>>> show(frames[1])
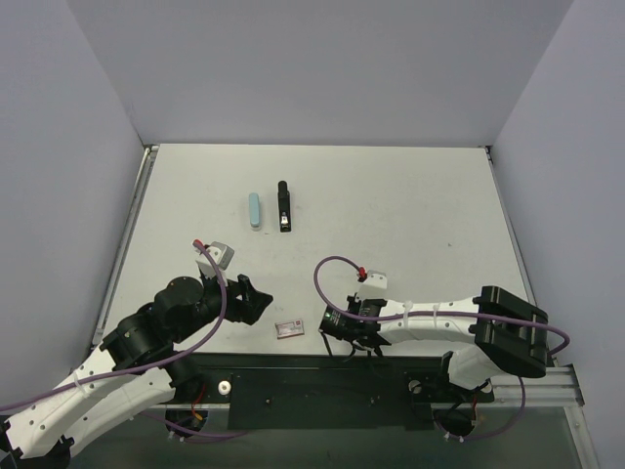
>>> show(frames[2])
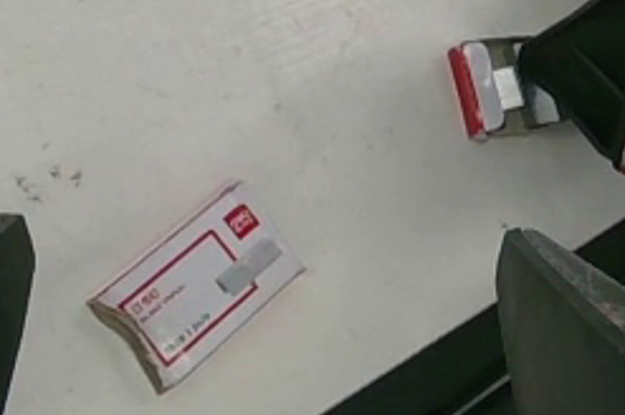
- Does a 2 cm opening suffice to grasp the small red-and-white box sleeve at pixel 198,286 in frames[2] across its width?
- No.
